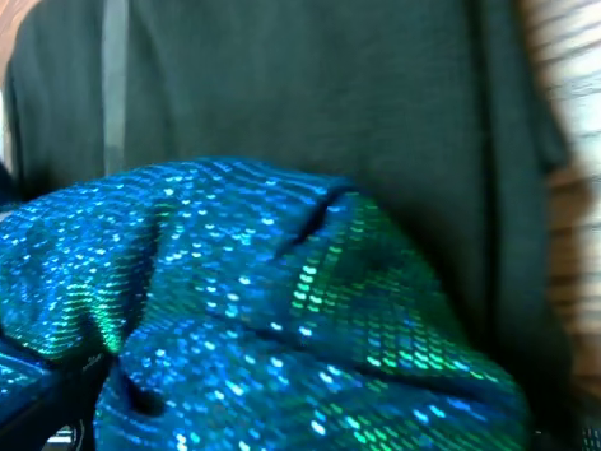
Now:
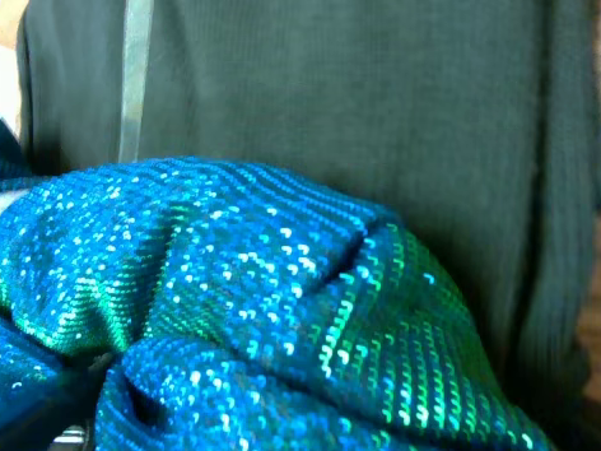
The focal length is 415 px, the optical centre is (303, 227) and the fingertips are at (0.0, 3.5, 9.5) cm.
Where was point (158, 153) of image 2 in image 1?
[141, 165]
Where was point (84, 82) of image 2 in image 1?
[69, 116]
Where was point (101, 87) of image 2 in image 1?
[84, 120]
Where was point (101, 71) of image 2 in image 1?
[84, 105]
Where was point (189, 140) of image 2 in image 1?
[169, 158]
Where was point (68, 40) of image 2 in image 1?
[51, 79]
